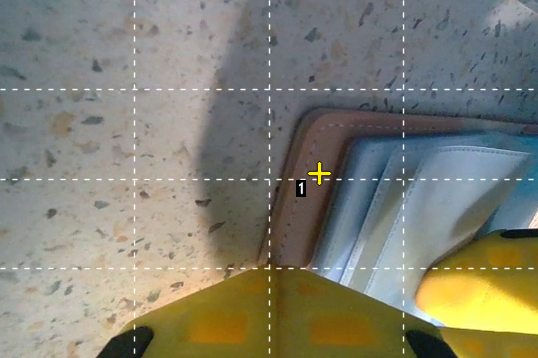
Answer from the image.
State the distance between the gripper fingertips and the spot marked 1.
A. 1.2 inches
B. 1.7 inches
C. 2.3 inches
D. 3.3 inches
A
